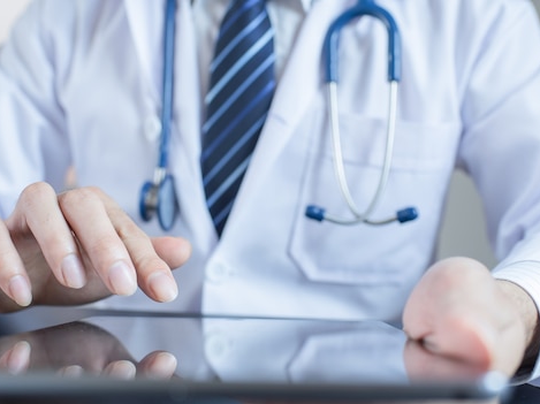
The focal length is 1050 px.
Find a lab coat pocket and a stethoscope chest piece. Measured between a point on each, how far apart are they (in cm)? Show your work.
Lab coat pocket: at (363, 182), depth ≈ 93.5 cm
Stethoscope chest piece: at (159, 202), depth ≈ 92.9 cm
Difference across the image ≈ 18.2 cm
Depth difference = 93.5 - 92.9 = 0.6 cm
Total distance = sqrt(difference across the image^2 + depth difference^2) = sqrt(18.2^2 + 0.6^2) = 18.2 cm
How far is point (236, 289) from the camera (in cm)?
92.9
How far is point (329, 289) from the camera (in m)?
0.953
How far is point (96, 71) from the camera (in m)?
1.013
